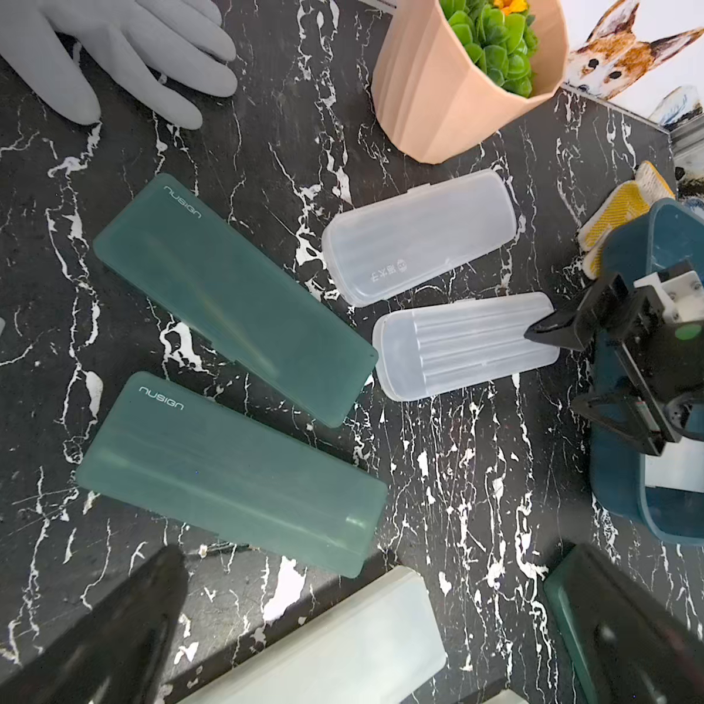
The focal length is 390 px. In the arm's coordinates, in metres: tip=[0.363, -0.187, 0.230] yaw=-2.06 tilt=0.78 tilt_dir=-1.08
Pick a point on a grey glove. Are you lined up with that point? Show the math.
Grey glove: pixel (132, 35)
Spot straight below the gripper: (241, 468)
Error right in the image ~ -0.083 m
Error up in the image ~ 0.267 m
Image right, in the arm's axes = (cos(yaw), sin(yaw)) = (cos(-2.06), sin(-2.06)) = (-0.470, -0.883)
Image up, in the arm's axes = (-sin(yaw), cos(yaw)) = (0.883, -0.470)
Move = error right * image right + error up * image up = -0.083 * (-0.470, -0.883) + 0.267 * (0.883, -0.470) = (0.275, -0.052) m
Goal = tip + move = (0.363, -0.187) + (0.275, -0.052) = (0.638, -0.239) m
Length of the move = sqrt(0.275**2 + (-0.052)**2) = 0.280 m
Lined up (within 0.02 m)? 0.280 >= 0.02, so no
